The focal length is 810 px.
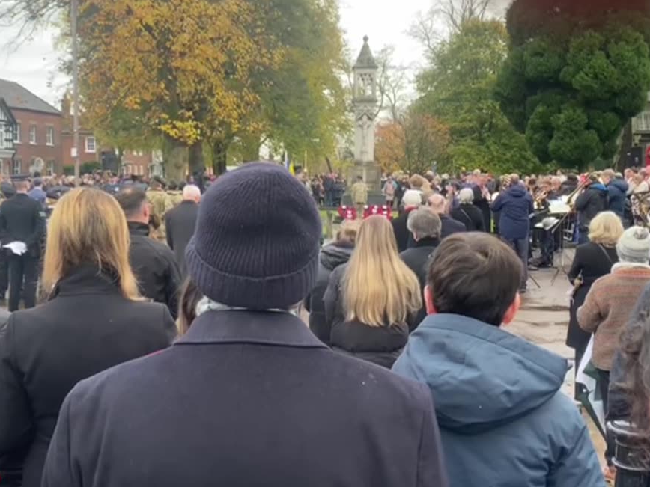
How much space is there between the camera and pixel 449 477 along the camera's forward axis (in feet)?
7.81

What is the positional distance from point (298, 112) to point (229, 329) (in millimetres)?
29216

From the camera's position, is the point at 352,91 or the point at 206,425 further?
the point at 352,91

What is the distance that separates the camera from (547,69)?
2.99 meters

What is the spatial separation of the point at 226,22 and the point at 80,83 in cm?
581

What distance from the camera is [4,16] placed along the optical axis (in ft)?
85.0

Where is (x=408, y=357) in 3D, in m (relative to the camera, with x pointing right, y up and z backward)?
(0.25, -0.35, -2.47)

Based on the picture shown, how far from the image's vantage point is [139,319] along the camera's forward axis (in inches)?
118

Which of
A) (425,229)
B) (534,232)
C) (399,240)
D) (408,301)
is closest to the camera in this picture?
(408,301)

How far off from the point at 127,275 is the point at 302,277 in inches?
69.3

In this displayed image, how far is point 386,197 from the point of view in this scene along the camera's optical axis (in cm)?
2474

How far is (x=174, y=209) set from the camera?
366 inches

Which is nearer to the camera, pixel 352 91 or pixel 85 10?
pixel 85 10

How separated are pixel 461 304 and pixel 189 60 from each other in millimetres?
23950

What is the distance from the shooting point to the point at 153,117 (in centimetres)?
2649

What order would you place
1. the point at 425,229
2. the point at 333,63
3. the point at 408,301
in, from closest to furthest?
1. the point at 408,301
2. the point at 425,229
3. the point at 333,63

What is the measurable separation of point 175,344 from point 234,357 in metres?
0.14

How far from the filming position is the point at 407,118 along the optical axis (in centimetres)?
4591

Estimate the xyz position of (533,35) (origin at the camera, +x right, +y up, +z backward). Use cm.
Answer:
(46, 46, -179)

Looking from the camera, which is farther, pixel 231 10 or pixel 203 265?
pixel 231 10

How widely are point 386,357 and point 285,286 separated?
275 cm

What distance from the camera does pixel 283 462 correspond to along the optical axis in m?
1.46

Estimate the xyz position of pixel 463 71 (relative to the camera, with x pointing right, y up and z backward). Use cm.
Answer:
(776, 964, -4549)
